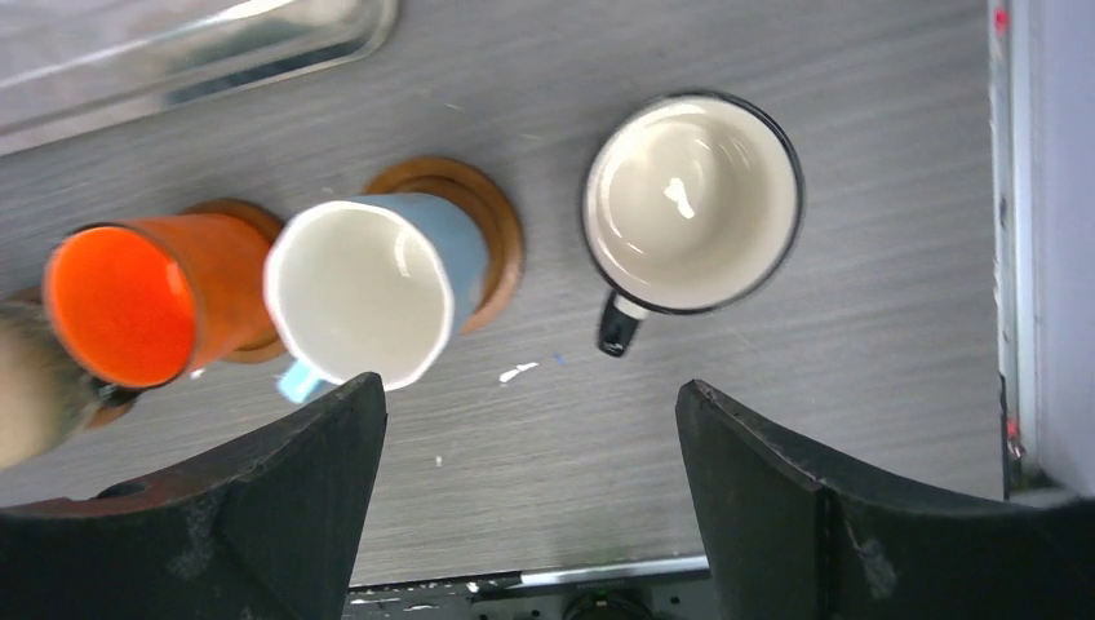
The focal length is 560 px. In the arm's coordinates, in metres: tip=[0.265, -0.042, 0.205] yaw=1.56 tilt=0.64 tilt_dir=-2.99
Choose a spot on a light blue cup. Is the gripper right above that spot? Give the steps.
Light blue cup: pixel (344, 283)
Where the gripper would land: (573, 267)
Gap right in the image ≈ -0.098 m
Gap up in the image ≈ 0.007 m (as if seen from straight overhead; perspective puts the point's pixel below the landing spot)
Image right, in the arm's axes = (cos(yaw), sin(yaw)) = (cos(1.56), sin(1.56)) = (0.011, 1.000)
Image up, in the arm's axes = (-sin(yaw), cos(yaw)) = (-1.000, 0.011)
Move = gap right × image right + gap up × image up = -0.098 × (0.011, 1.000) + 0.007 × (-1.000, 0.011) = (-0.008, -0.098) m
New position = tip + move = (0.265, -0.042) + (-0.008, -0.098) = (0.257, -0.140) m
Length of the move = √((-0.008)² + (-0.098)²) = 0.098 m
Lined up (within 0.02 m)? 0.098 ≥ 0.02, so no
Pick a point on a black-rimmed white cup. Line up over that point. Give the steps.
Black-rimmed white cup: pixel (694, 184)
Where the gripper would land: (573, 267)
Gap right in the image ≈ 0.066 m
Gap up in the image ≈ 0.051 m
Image right, in the arm's axes = (cos(yaw), sin(yaw)) = (cos(1.56), sin(1.56)) = (0.011, 1.000)
Image up, in the arm's axes = (-sin(yaw), cos(yaw)) = (-1.000, 0.011)
Move = gap right × image right + gap up × image up = 0.066 × (0.011, 1.000) + 0.051 × (-1.000, 0.011) = (-0.050, 0.067) m
New position = tip + move = (0.265, -0.042) + (-0.050, 0.067) = (0.215, 0.025) m
Length of the move = √((-0.050)² + 0.067²) = 0.084 m
Lined up already (within 0.02 m)? 0.084 ≥ 0.02, so no
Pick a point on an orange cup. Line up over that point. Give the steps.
Orange cup: pixel (154, 278)
Where the gripper would land: (573, 267)
Gap right in the image ≈ -0.256 m
Gap up in the image ≈ -0.006 m
Image right, in the arm's axes = (cos(yaw), sin(yaw)) = (cos(1.56), sin(1.56)) = (0.011, 1.000)
Image up, in the arm's axes = (-sin(yaw), cos(yaw)) = (-1.000, 0.011)
Move = gap right × image right + gap up × image up = -0.256 × (0.011, 1.000) + (-0.006) × (-1.000, 0.011) = (0.003, -0.256) m
New position = tip + move = (0.265, -0.042) + (0.003, -0.256) = (0.268, -0.298) m
Length of the move = √(0.003² + (-0.256)²) = 0.256 m
Lined up already (within 0.02 m)? 0.256 ≥ 0.02, so no
